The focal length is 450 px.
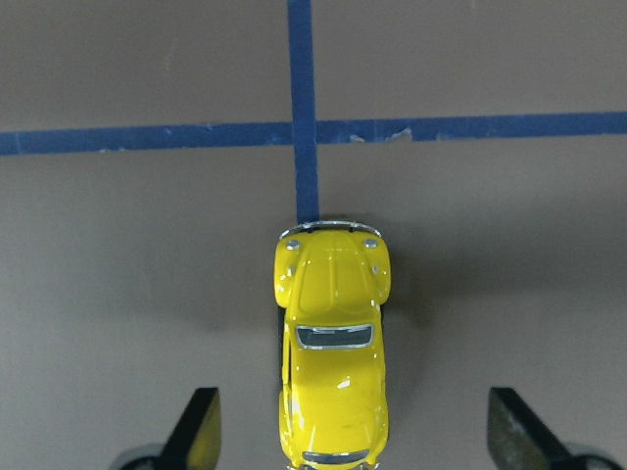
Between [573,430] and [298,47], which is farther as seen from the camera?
[573,430]

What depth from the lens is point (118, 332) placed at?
203 mm

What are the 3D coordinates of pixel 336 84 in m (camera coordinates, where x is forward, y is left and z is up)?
(0.193, -0.008, 0.064)

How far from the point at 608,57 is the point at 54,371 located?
28.3 cm

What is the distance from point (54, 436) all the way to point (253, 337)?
103 millimetres

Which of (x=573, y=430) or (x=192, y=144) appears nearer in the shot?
(x=192, y=144)

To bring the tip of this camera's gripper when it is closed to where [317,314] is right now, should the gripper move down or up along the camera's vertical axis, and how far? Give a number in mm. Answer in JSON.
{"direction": "up", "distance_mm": 28}

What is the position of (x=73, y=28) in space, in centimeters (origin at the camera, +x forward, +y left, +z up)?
(18.7, 10.1, 8.5)

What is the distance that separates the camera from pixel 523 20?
19.3cm

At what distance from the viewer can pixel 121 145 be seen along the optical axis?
7.61 inches

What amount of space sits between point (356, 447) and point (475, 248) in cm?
9.9

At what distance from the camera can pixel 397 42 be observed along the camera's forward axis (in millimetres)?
192

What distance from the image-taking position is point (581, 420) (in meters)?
0.216

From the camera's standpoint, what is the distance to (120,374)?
8.09 inches

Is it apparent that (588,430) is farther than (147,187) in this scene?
Yes

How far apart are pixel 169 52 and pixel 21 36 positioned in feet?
0.203

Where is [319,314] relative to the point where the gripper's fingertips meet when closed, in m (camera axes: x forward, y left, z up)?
(0.011, 0.011, 0.028)

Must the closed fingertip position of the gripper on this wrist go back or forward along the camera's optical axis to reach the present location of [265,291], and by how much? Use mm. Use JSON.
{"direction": "forward", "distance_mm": 43}

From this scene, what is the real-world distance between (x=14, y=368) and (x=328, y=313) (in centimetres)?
14.8

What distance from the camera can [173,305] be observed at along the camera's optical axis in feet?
0.664

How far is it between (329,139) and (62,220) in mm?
121

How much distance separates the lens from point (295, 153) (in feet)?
0.643

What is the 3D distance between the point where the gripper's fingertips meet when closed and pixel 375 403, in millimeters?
18

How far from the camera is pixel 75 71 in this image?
18.9cm

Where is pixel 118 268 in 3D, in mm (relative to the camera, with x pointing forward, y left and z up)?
(200, 88, -15)
